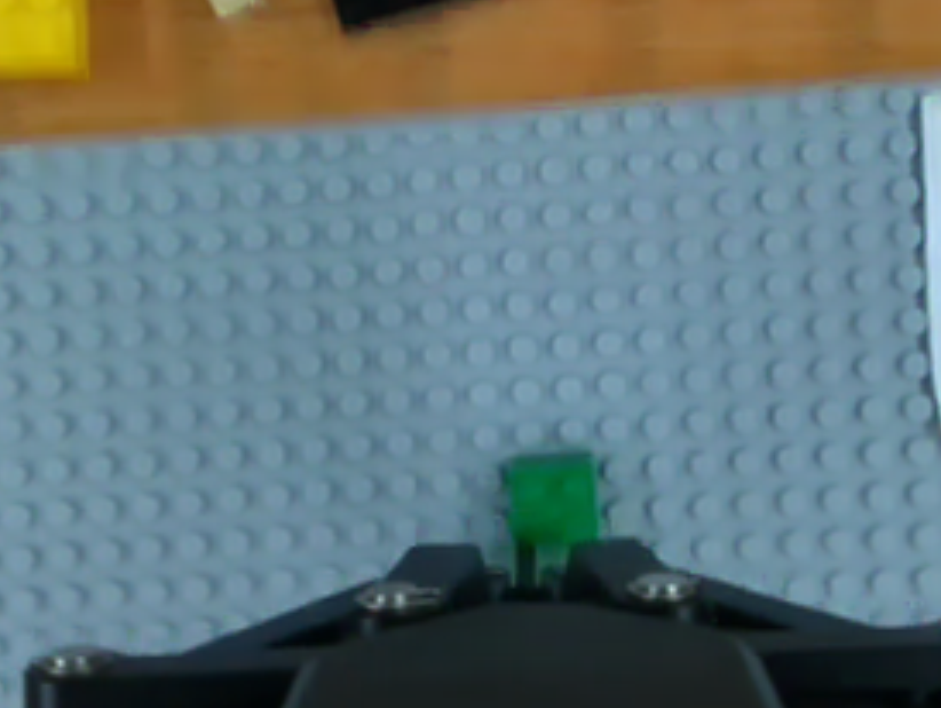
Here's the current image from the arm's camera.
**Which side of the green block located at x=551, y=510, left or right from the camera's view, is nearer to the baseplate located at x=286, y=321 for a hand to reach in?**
left

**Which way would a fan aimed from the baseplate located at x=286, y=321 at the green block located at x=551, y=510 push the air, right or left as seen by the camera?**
right

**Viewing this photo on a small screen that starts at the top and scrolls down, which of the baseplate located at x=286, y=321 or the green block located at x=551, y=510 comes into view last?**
the green block

